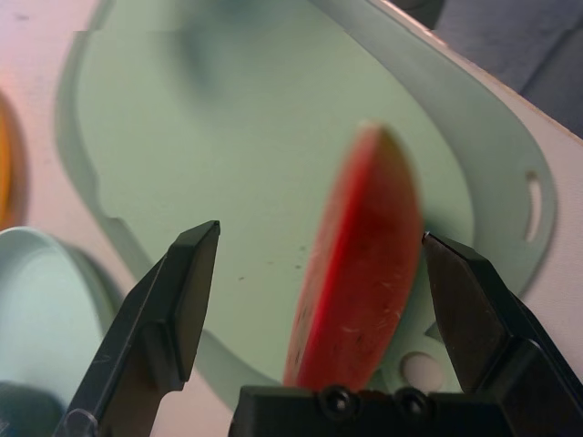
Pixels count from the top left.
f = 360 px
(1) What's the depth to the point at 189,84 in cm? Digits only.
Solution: 24.0
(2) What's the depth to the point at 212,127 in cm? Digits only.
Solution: 22.9
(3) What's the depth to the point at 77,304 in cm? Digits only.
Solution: 28.8
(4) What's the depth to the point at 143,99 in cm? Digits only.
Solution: 26.0
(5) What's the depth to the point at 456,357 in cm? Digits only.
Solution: 9.5
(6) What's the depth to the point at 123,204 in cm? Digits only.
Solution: 26.8
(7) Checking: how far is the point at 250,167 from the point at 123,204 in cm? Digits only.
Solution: 11.6
